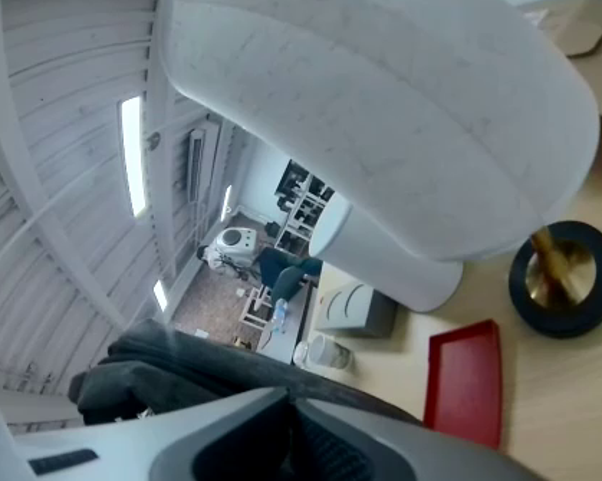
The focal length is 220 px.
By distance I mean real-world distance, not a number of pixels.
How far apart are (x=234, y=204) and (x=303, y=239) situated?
6.012ft

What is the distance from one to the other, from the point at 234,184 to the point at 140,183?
3225 mm

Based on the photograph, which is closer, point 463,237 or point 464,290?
point 463,237

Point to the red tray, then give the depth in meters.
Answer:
(466, 378), 0.204 meters

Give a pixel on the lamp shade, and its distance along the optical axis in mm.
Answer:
[362, 88], 64 mm

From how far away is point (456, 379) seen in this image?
214 millimetres

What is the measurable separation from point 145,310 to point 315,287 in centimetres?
390.5

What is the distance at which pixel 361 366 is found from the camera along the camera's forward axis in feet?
1.31

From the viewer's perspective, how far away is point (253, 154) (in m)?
4.82

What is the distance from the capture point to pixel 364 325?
36.6cm

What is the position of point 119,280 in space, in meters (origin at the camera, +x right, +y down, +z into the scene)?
(-2.790, 0.524, 2.675)

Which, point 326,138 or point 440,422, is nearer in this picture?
point 326,138

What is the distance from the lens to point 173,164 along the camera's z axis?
3219 millimetres

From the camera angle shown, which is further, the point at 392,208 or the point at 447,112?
the point at 392,208

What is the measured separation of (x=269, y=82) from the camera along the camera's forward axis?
2.86 inches

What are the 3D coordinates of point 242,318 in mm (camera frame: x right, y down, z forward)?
(-1235, 1604, 4208)

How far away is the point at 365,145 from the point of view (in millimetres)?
78

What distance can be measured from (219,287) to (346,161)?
15.448ft

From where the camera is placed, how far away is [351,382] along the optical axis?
1.299 feet
